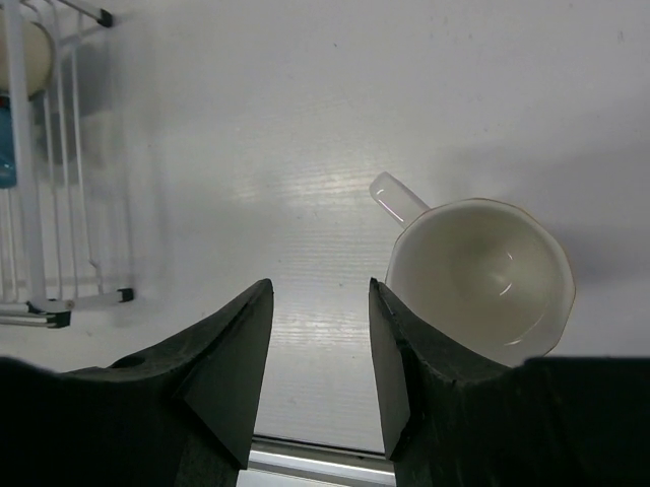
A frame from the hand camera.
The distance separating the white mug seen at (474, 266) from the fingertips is 6.2in.
